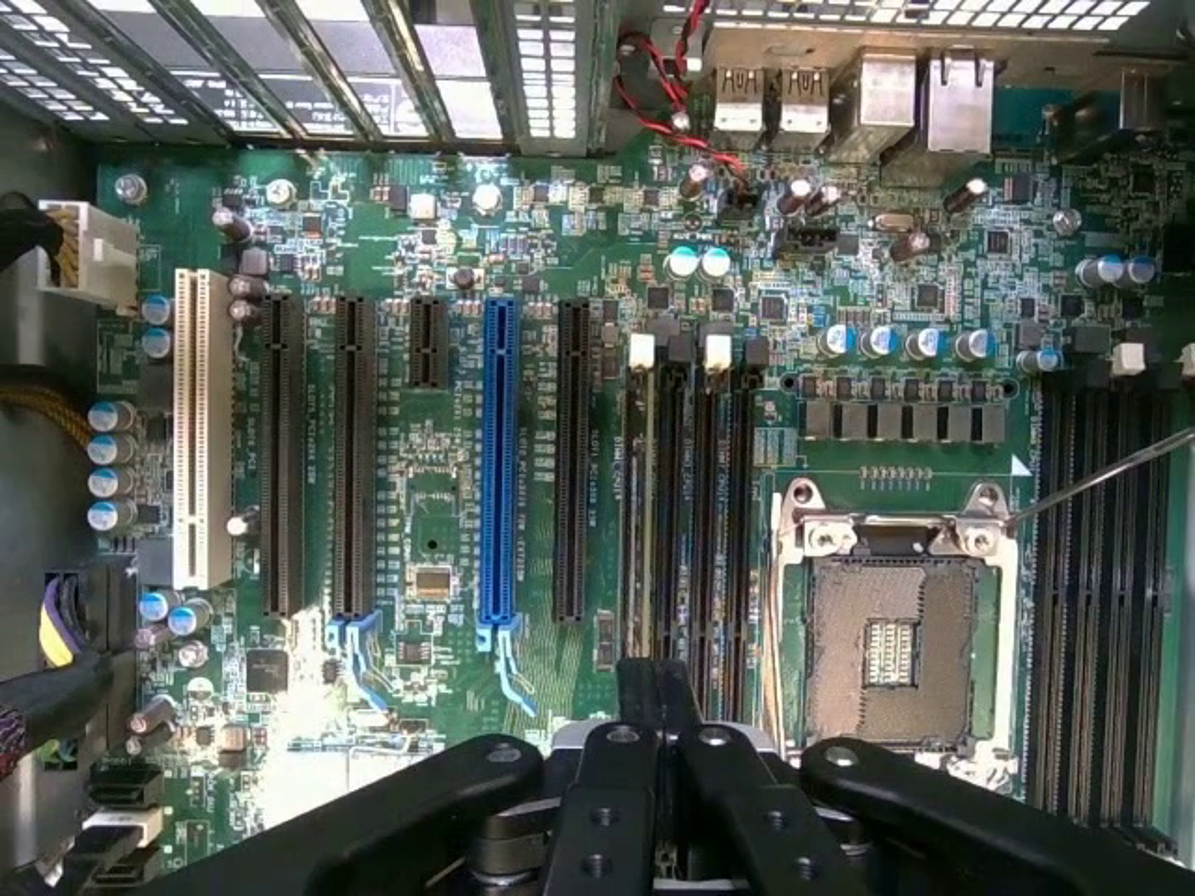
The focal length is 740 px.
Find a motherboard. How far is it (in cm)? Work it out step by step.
Pixel: (488, 430)
Edge pixels: (93, 510), (1040, 451)
Size in the image = sqrt((1040 - 93)^2 + (510 - 451)^2) = 949 px
Actual size ≈ 27.1 cm
Distance from the camera = focal length * actual size / size in the image = 740 * 27.1 / 949 = 21.1 cm
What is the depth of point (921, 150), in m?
0.189
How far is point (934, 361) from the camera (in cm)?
21.5
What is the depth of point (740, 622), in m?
0.213
